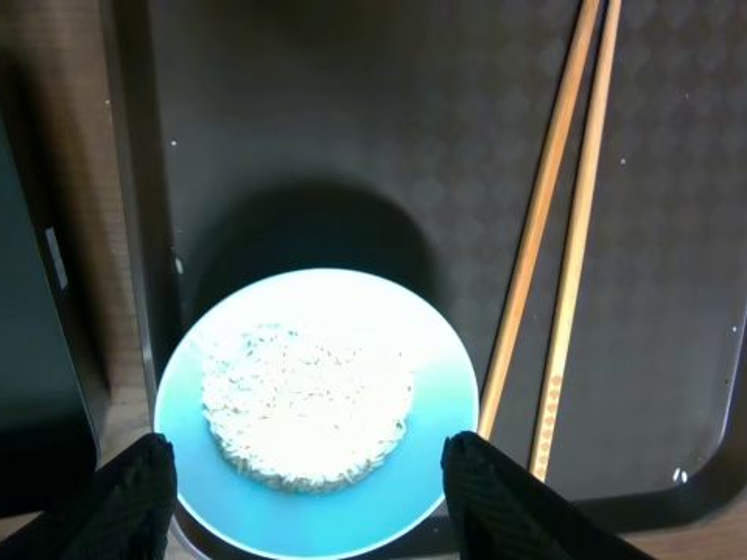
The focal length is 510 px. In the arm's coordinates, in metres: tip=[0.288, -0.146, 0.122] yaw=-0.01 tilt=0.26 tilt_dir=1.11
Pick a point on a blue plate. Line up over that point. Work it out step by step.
Blue plate: pixel (282, 523)
Going straight down, the gripper lands at: (270, 301)
Gap right in the picture ~ 0.004 m
Gap up in the picture ~ -0.094 m
Picture right, in the arm's axes = (cos(yaw), sin(yaw)) = (cos(-0.01), sin(-0.01)) = (1.000, -0.010)
Picture up, in the arm's axes = (-sin(yaw), cos(yaw)) = (0.010, 1.000)
Move = gap right * picture right + gap up * picture up = 0.004 * (1.000, -0.010) + (-0.094) * (0.010, 1.000) = (0.003, -0.094) m
Target = tip + move = (0.288, -0.146) + (0.003, -0.094) = (0.291, -0.240) m
Length of the move = sqrt(0.003**2 + (-0.094)**2) = 0.094 m
Lined up before the move (within 0.02 m)? 0.094 >= 0.02, so no
